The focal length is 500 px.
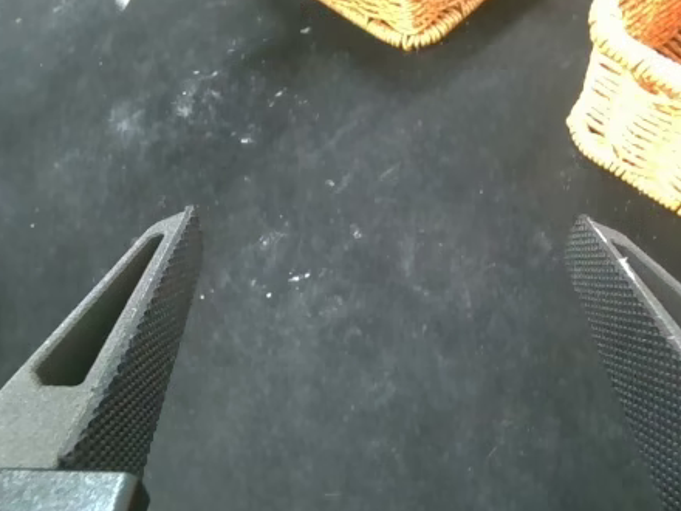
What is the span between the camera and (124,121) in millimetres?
342

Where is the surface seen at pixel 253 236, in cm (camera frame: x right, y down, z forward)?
(-4.8, -1.1, 27.6)

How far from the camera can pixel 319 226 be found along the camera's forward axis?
0.266m

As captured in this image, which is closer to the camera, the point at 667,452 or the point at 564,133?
the point at 667,452

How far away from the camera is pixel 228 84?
33.0 cm

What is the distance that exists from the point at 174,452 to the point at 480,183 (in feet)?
0.648

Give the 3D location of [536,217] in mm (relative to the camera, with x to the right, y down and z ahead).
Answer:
(93, -18, 237)

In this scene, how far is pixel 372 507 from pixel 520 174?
0.168 meters

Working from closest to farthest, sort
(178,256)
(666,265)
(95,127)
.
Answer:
(178,256)
(666,265)
(95,127)

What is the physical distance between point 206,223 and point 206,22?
0.556 ft

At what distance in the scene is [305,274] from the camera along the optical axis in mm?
257

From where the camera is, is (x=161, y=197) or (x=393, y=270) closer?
(x=393, y=270)

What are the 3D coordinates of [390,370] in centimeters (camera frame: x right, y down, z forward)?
(2.3, 5.2, 22.5)

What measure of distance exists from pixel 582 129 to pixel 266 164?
0.169 meters

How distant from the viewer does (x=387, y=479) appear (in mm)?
207

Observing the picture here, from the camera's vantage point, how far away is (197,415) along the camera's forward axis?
0.791ft

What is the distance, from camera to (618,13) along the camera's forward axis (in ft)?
0.623

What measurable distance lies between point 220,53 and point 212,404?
23.5 centimetres

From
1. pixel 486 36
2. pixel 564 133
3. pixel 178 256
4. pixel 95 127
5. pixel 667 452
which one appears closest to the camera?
pixel 667 452

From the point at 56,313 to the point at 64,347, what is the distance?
0.777ft

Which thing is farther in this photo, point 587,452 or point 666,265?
point 666,265

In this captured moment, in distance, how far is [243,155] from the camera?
0.301 metres

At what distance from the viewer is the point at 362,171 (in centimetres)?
27.4
